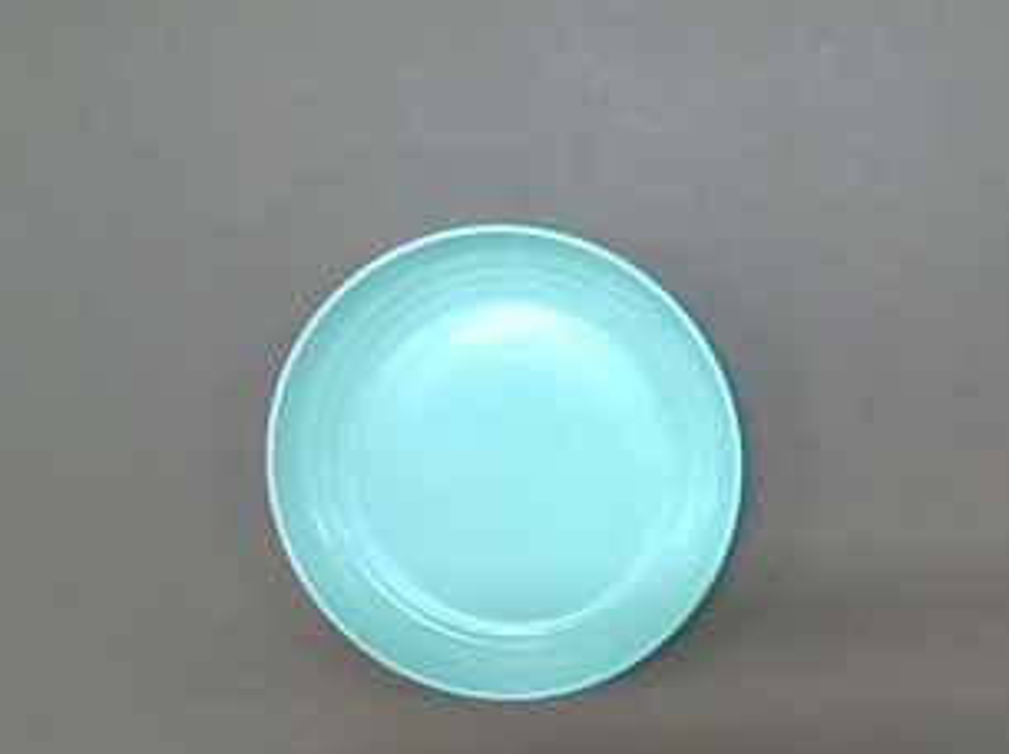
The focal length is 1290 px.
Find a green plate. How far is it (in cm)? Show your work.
Position in the image: (504, 461)
Opposite edges: (266, 462), (742, 462)
Span in pixels = 742 − 266 = 476 px
Physical span ≈ 19.7 cm
Depth = focal length × physical span ÷ span in pixels = 1290 × 19.7 ÷ 476 = 53.4 cm
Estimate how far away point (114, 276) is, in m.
0.545
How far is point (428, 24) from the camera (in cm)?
52.6
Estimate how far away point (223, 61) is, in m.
0.530
